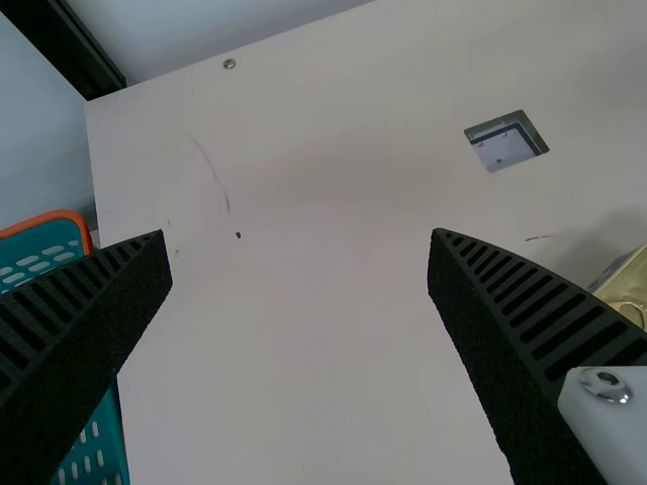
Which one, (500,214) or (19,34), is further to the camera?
(19,34)

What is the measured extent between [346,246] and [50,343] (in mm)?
273

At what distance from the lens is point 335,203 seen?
35.5 cm

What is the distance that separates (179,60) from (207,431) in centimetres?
41.2

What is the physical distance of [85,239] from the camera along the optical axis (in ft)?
1.315

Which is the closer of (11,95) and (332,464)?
(332,464)

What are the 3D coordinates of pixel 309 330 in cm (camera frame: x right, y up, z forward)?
(-1.1, -7.6, 31.6)

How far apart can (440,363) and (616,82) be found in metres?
0.315

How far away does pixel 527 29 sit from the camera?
15.89 inches

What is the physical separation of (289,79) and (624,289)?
0.345 m

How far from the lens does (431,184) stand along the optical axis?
1.155 ft

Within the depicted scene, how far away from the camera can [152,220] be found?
370mm

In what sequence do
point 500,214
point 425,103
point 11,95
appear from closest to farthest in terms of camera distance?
point 500,214 < point 425,103 < point 11,95

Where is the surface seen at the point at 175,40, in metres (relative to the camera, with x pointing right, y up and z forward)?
(-0.173, 0.227, 0.455)

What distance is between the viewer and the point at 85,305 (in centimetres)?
8.8

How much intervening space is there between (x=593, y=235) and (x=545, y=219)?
0.039m

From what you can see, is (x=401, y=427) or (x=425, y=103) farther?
(x=425, y=103)

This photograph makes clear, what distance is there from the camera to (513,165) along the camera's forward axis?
351 mm

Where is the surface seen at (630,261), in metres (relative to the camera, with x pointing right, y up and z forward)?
(0.201, -0.016, 0.256)

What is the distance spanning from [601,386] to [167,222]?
0.361m

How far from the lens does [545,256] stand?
0.318 meters

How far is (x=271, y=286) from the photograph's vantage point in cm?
33.3

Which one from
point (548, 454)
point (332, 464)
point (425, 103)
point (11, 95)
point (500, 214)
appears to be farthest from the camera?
point (11, 95)
